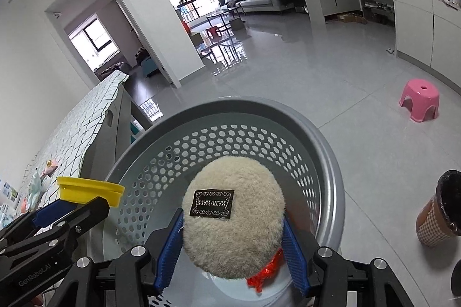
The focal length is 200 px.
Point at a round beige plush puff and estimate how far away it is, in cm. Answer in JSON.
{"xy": [234, 222], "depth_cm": 9.6}
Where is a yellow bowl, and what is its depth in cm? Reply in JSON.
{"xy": [91, 194], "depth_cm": 13.3}
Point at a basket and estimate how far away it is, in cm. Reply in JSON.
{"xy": [326, 181], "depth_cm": 12.0}
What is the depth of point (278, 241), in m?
0.098
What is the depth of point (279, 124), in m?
0.192
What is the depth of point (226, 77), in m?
1.904
